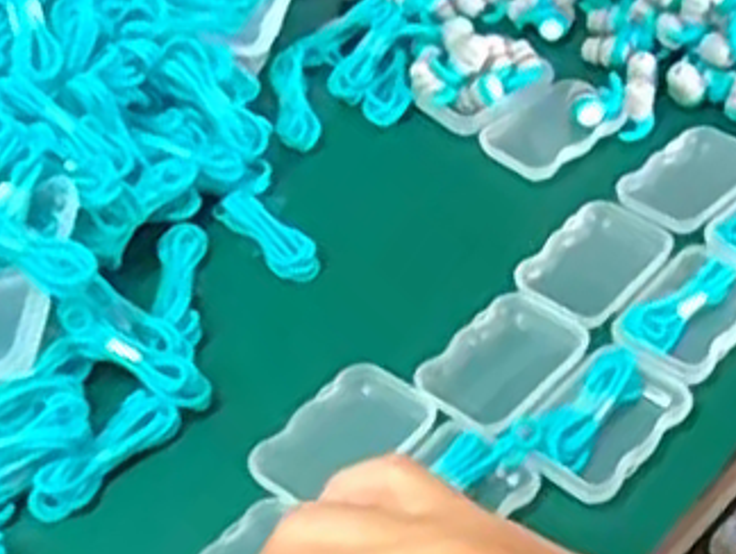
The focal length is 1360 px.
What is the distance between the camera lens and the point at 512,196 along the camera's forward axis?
0.528 metres

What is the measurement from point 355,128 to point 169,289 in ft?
0.378

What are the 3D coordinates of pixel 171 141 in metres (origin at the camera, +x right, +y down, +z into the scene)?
(-0.072, -0.050, 0.508)

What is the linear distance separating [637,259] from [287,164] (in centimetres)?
14.7

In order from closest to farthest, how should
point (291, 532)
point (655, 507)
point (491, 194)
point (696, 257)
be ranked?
point (291, 532)
point (655, 507)
point (696, 257)
point (491, 194)

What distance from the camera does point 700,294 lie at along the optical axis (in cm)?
45.8

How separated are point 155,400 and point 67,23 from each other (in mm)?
146

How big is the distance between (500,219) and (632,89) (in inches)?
2.94

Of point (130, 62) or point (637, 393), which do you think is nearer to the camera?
point (637, 393)

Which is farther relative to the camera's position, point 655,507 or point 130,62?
point 130,62

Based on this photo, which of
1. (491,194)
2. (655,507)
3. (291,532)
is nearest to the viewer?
(291,532)

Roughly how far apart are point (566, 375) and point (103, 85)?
19.3 centimetres

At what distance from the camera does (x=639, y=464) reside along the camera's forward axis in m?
0.412

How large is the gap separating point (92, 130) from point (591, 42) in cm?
21.9

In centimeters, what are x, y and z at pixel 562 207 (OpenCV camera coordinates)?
(7.5, -2.7, 52.4)

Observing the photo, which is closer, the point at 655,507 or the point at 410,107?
the point at 655,507

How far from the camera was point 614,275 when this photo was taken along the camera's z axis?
483mm

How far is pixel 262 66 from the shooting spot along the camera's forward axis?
0.568m

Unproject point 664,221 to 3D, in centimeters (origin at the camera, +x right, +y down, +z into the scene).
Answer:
(10.7, -2.0, 48.5)

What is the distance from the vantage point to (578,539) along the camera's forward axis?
0.412 m

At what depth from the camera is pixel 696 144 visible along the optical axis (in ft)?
1.716

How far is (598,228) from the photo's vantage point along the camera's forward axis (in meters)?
0.488

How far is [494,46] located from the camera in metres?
0.550
